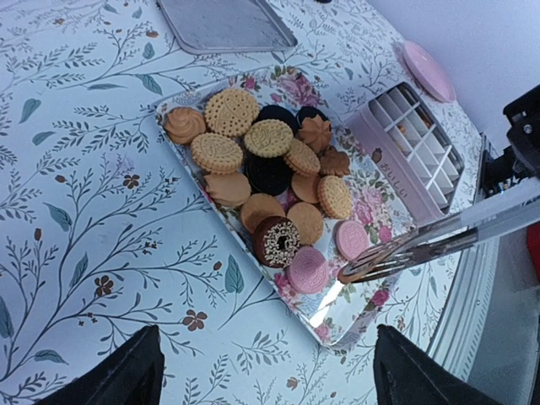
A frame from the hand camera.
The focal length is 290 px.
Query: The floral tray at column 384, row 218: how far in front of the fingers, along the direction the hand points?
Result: 233 millimeters
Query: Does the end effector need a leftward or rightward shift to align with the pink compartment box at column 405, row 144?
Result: right
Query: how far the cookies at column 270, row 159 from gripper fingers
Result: 200 millimeters
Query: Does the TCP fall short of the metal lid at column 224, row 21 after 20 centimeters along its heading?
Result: yes
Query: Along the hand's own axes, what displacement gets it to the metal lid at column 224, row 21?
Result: 64 millimeters left / 163 millimeters up / 369 millimeters forward
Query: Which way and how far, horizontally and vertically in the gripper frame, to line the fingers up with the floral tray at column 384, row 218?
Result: 145 millimeters right / 81 millimeters down
